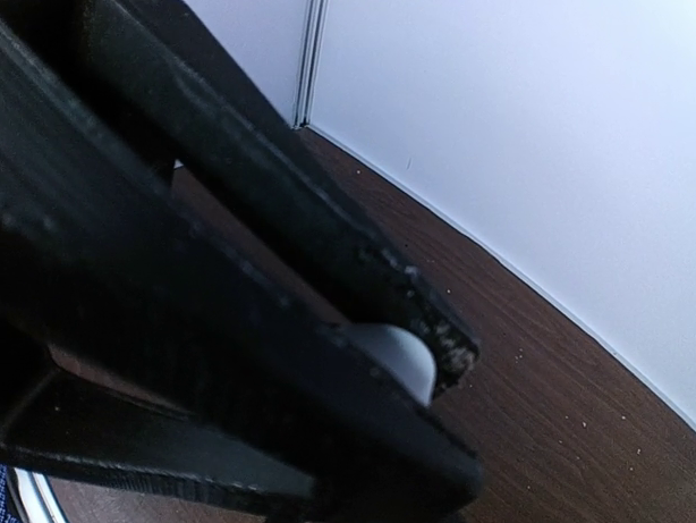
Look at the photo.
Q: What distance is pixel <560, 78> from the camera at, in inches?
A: 17.9 inches.
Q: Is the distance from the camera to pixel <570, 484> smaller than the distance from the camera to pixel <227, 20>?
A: Yes.
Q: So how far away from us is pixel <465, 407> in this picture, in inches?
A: 16.8 inches.
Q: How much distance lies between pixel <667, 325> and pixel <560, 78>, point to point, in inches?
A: 16.4 inches.
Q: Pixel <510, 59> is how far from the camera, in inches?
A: 19.5 inches.
